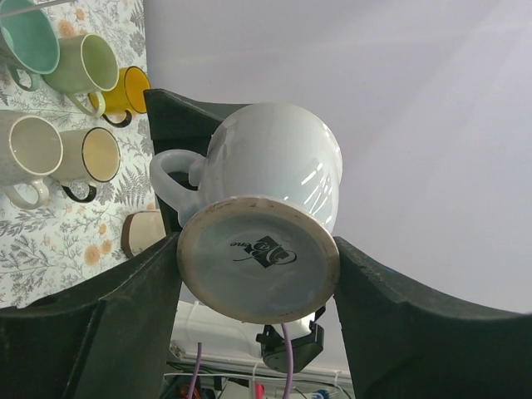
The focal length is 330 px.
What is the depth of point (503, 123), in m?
0.657
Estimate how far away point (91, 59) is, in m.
0.545
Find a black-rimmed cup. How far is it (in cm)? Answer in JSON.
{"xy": [91, 155], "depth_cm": 51.6}
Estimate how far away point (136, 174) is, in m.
0.761
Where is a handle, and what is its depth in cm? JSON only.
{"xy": [185, 199], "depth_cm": 16.8}
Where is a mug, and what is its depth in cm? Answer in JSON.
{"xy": [86, 71], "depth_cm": 49.2}
